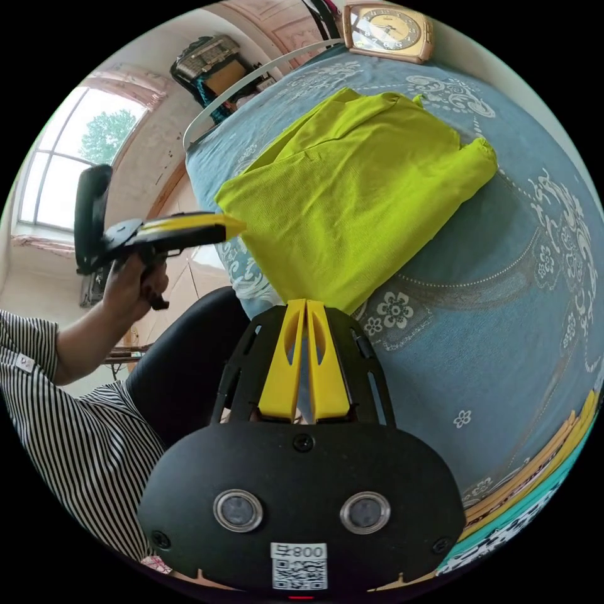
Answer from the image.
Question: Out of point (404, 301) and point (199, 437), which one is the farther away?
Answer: Point (404, 301)

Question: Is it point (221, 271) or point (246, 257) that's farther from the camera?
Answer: Point (221, 271)

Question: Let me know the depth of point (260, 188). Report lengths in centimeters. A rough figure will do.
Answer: Approximately 24 cm

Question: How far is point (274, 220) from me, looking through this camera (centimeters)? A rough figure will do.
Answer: Approximately 24 cm

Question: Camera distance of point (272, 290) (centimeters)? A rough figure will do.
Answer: Approximately 26 cm

